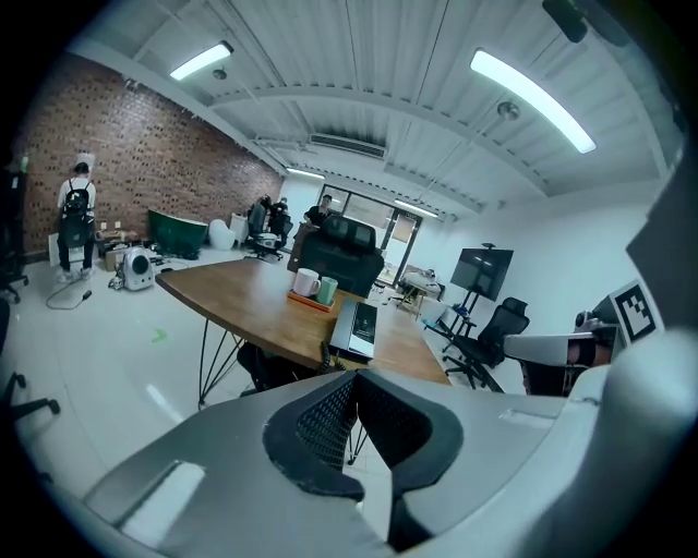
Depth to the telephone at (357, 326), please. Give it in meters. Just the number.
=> 0.427
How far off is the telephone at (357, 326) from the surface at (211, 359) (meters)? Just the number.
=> 1.121
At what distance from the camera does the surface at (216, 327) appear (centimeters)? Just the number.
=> 113.6
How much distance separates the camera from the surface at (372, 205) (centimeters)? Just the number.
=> 432.1
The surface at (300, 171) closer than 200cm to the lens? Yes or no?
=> No
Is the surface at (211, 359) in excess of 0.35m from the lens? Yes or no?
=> Yes
